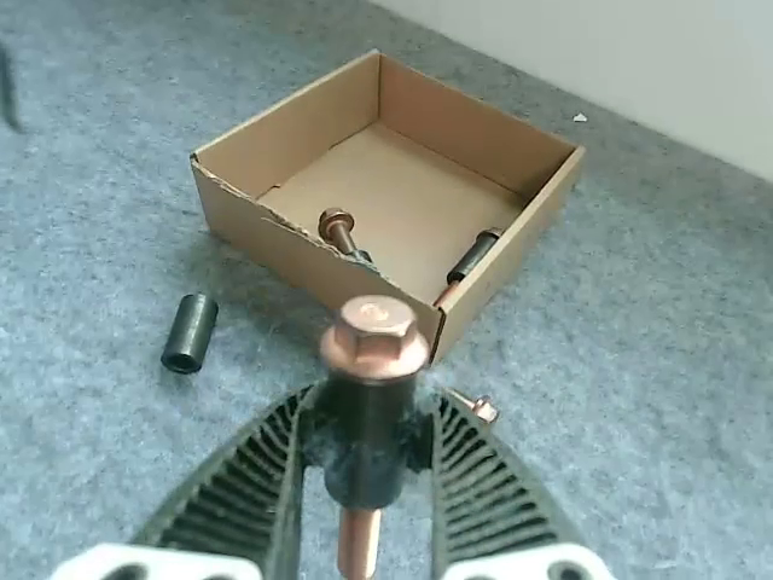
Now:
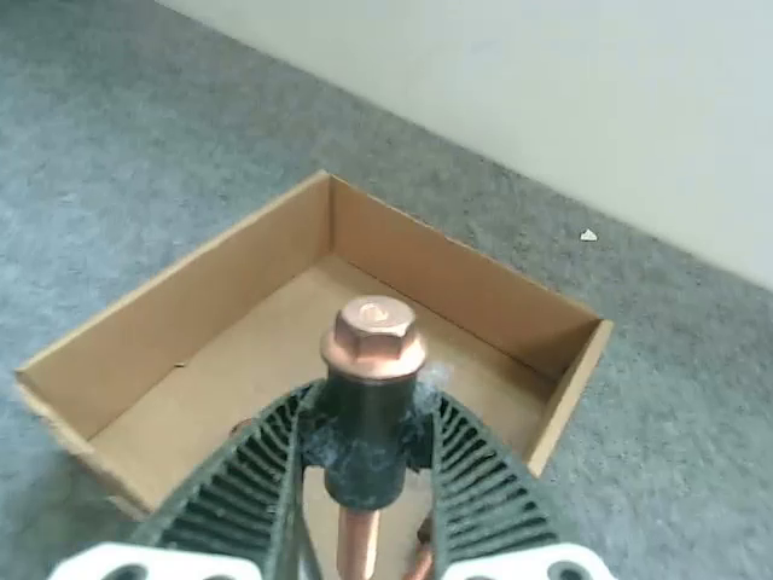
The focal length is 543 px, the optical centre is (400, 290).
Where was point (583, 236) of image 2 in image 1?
[576, 118]
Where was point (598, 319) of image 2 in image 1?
[573, 147]
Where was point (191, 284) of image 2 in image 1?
[288, 120]
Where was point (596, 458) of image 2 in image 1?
[572, 253]
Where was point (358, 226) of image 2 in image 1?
[401, 95]
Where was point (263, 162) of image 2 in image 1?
[319, 59]
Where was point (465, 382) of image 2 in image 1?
[480, 206]
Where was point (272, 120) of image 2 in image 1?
[323, 28]
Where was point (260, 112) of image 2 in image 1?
[313, 22]
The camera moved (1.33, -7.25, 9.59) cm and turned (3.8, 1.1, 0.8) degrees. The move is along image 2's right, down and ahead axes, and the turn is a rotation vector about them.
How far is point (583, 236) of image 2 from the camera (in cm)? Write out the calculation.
In image 1: (576, 118)
Lens distortion: small
With the camera's turn undone = (576, 118) rotated by (-3.8, -1.1, -0.8) degrees = (559, 155)
Parallax in y = 155 - 236 = -81 px
Pixels from centre = 155 - 290 = -135 px
Depth = (focal length * move down - pixels from centre * move ahead) / parallax = (543 * (-7.25) - (-135) * 9.59) / (-81) = (-3936.75 - (-1294.65)) / (-81) = -2642.1 / (-81) = 32.6 cm
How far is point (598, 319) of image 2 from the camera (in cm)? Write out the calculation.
In image 1: (573, 147)
Lens distortion: small
With the camera's turn undone = (573, 147) rotated by (-3.8, -1.1, -0.8) degrees = (557, 183)
Parallax in y = 183 - 319 = -136 px
Pixels from centre = 183 - 290 = -107 px
Depth = (focal length * move down - pixels from centre * move ahead) / parallax = (543 * (-7.25) - (-107) * 9.59) / (-136) = (-3936.75 - (-1026.13)) / (-136) = -2910.62 / (-136) = 21.4 cm
